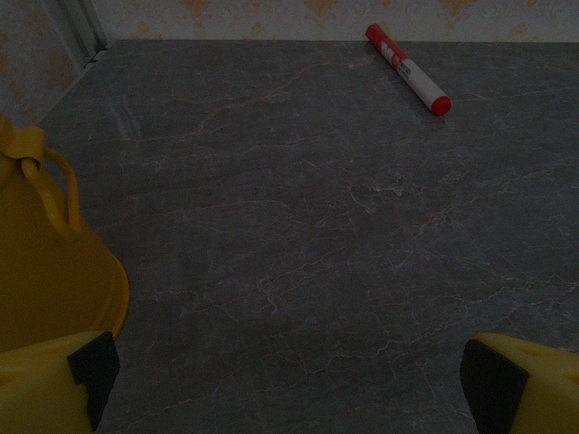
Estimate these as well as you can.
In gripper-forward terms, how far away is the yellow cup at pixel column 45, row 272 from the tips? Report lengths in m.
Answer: 0.039
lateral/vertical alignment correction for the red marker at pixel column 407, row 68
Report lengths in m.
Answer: 0.101 to the right; 0.055 up
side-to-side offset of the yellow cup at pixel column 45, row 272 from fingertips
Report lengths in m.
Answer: 0.091 to the left
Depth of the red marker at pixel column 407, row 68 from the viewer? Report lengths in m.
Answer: 0.308
